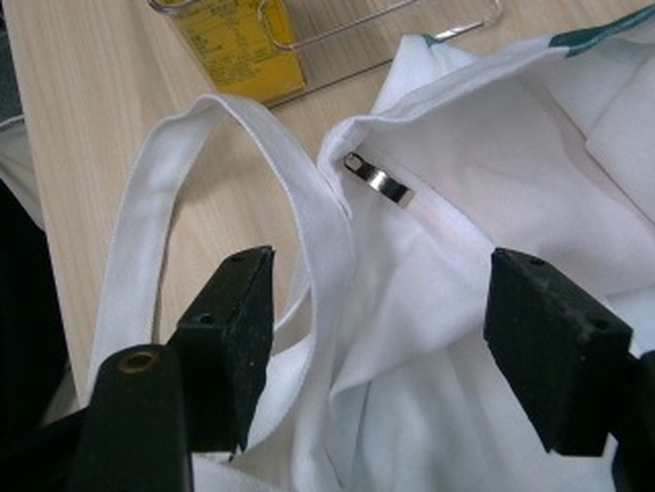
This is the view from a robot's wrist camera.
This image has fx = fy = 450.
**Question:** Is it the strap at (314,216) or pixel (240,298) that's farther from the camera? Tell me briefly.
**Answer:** Farther: the strap at (314,216)

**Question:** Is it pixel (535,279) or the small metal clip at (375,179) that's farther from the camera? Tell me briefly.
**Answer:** Farther: the small metal clip at (375,179)

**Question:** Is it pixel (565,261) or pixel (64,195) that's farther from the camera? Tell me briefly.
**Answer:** Farther: pixel (64,195)

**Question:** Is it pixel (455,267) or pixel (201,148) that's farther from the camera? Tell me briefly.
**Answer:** Farther: pixel (201,148)

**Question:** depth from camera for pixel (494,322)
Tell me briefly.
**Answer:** 96 millimeters, roughly.

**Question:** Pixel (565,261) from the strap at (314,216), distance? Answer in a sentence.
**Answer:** The distance is about 95 millimeters.

